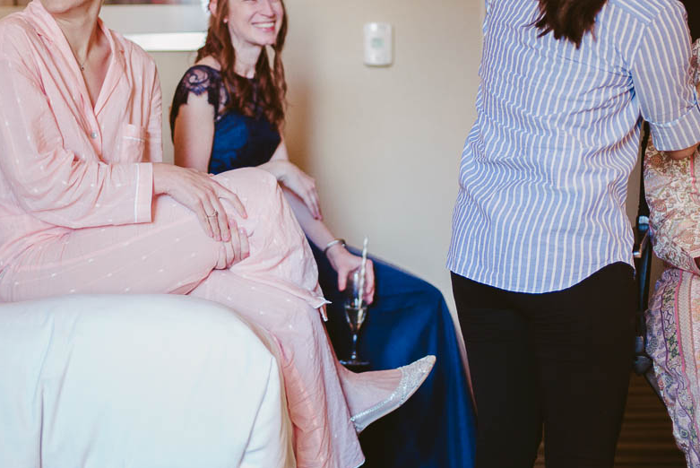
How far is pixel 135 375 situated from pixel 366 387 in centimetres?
66

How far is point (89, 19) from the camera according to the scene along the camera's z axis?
85.3 inches

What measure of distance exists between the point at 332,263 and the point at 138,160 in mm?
593

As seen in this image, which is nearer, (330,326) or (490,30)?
(490,30)

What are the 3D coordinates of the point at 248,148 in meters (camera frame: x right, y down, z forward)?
(-0.26, -0.22, 2.71)

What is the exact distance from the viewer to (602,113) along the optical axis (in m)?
1.64

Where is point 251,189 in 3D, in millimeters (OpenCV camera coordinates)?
(-190, -85, 2001)

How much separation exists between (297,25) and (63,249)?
1.81 metres

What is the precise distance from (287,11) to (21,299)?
1.89 m

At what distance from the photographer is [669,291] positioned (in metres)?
2.04

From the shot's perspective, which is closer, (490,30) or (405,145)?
(490,30)

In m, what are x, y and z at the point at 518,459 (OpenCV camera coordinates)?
(0.27, 0.36, 1.75)

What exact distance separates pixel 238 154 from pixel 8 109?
0.86m

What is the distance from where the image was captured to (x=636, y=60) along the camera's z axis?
1.59 m

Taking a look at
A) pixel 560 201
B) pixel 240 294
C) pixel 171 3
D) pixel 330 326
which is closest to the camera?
pixel 560 201

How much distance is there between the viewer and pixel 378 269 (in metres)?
2.62

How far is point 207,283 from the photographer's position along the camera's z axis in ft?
6.53

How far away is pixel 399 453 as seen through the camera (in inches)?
98.4

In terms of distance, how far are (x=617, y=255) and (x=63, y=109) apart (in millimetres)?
1052

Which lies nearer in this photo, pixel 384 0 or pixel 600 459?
pixel 600 459

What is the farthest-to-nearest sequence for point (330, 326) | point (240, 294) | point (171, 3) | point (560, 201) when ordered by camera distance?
point (171, 3), point (330, 326), point (240, 294), point (560, 201)

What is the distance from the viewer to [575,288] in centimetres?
163

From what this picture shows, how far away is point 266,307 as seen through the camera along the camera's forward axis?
1.99 metres
